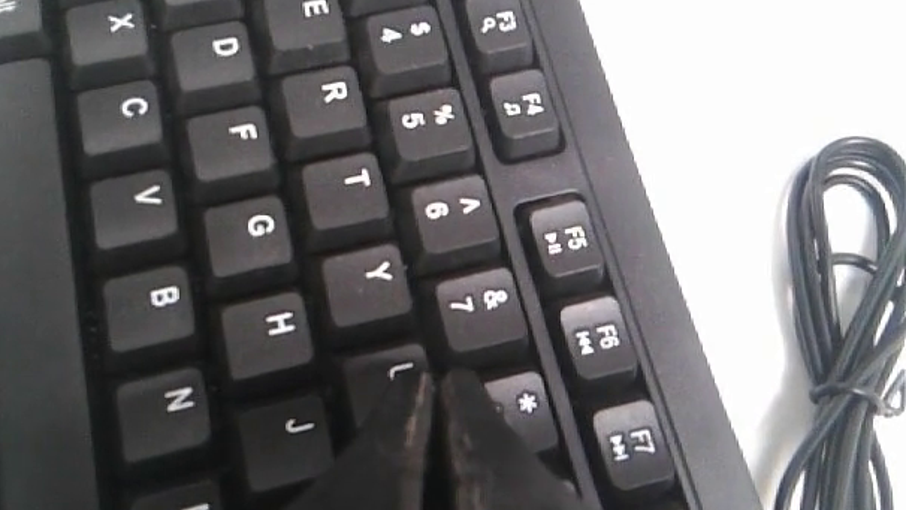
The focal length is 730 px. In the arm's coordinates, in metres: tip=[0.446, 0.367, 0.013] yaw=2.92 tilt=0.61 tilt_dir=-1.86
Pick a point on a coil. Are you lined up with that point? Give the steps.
Coil: at (843, 379)
Spot straight below the gripper: (432, 463)
Offset right in the image ≈ 0.084 m
Offset up in the image ≈ 0.018 m
Image right, in the arm's axes = (cos(yaw), sin(yaw)) = (cos(2.92), sin(2.92)) = (-0.976, 0.220)
Image up, in the arm's axes = (-sin(yaw), cos(yaw)) = (-0.220, -0.976)
Move = offset right · image right + offset up · image up = 0.084 · (-0.976, 0.220) + 0.018 · (-0.220, -0.976) = (-0.086, 0.001) m
Target = tip + move = (0.446, 0.367) + (-0.086, 0.001) = (0.360, 0.368) m
Length of the move = √((-0.086)² + 0.001²) = 0.086 m
Lined up (within 0.02 m)? 0.086 ≥ 0.02, so no
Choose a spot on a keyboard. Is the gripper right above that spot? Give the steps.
Keyboard: at (248, 154)
Spot straight below the gripper: (432, 463)
Offset right in the image ≈ -0.035 m
Offset up in the image ≈ 0.056 m
Image right, in the arm's axes = (cos(yaw), sin(yaw)) = (cos(2.92), sin(2.92)) = (-0.976, 0.220)
Image up, in the arm's axes = (-sin(yaw), cos(yaw)) = (-0.220, -0.976)
Move = offset right · image right + offset up · image up = -0.035 · (-0.976, 0.220) + 0.056 · (-0.220, -0.976) = (0.022, -0.062) m
Target = tip + move = (0.446, 0.367) + (0.022, -0.062) = (0.468, 0.305) m
Length of the move = √(0.022² + (-0.062)²) = 0.066 m
Lined up (within 0.02 m)? 0.066 ≥ 0.02, so no
